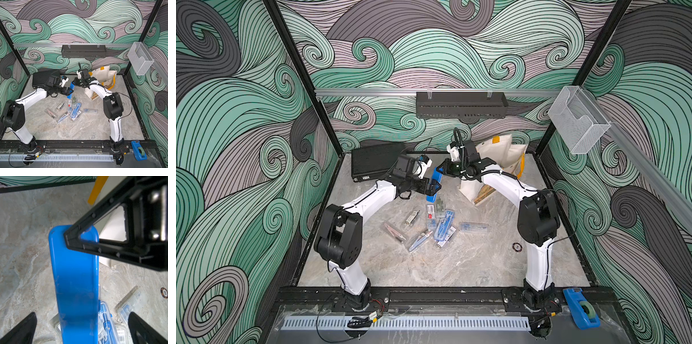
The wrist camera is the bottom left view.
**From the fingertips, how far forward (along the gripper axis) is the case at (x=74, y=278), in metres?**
approximately 0.024 m

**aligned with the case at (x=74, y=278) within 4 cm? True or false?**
true

